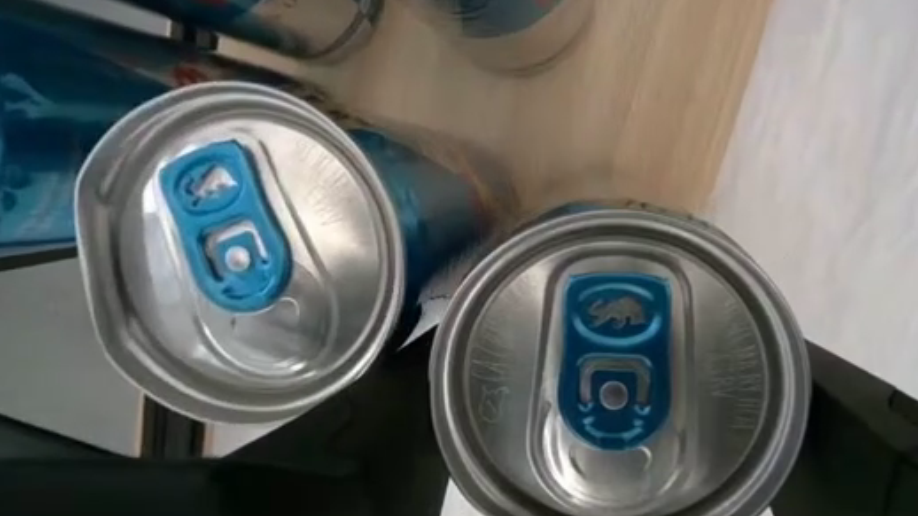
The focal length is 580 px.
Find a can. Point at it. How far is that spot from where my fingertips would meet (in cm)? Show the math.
Where the fingertips would meet: pixel (586, 344), depth ≈ 11.0 cm
Can: pixel (621, 382), depth ≈ 7.6 cm
Ahead = object depth - fingertip depth = 7.6 - 11.0 = -3.4 cm
Right of the fingertips ≈ 0.2 cm
Down from the fingertips ≈ -0.1 cm
Total distance = sqrt(ahead^2 + right^2 + down^2) = sqrt((-3.4)^2 + 0.2^2 + (-0.1)^2) = 3.4 cm
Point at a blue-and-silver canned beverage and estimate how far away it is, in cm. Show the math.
Position in the image: (273, 222)
Edge pixels: (202, 417), (322, 112)
Span in pixels = sqrt((322 - 202)^2 + (417 - 112)^2) = 328 px
True span ≈ 4.9 cm
Distance from the camera = focal length * true span / span in pixels = 580 * 4.9 / 328 = 8.7 cm
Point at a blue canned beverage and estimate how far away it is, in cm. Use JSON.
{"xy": [61, 70], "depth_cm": 10.2}
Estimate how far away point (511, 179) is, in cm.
21.2
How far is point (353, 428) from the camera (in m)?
0.07
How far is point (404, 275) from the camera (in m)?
0.08
